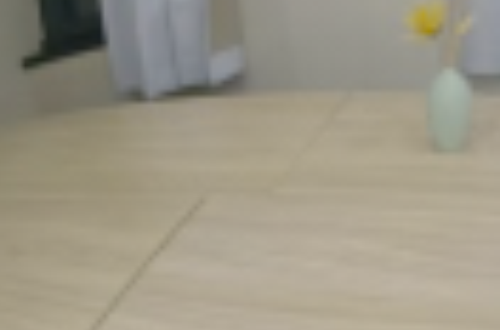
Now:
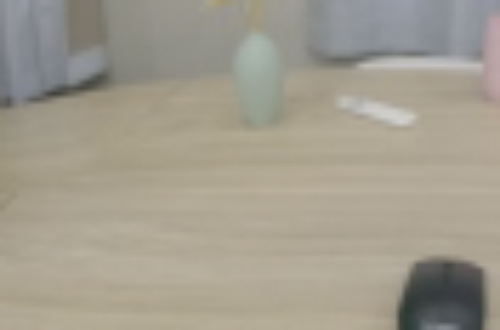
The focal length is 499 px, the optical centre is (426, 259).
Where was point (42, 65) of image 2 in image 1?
[178, 61]
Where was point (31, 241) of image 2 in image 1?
[250, 247]
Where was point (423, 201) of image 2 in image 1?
out of view
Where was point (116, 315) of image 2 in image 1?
[379, 323]
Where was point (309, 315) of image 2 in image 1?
out of view
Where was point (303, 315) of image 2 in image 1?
out of view
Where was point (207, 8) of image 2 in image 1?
[350, 19]
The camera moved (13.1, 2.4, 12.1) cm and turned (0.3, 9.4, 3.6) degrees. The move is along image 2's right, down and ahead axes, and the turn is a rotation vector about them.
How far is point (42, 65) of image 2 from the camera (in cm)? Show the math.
Same point in image 1: (178, 61)
Lens distortion: too large to triangulate
Depth ≈ 102.4 cm
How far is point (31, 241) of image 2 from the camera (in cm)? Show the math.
Same point in image 1: (250, 247)
Lens distortion: too large to triangulate
Depth ≈ 42.1 cm
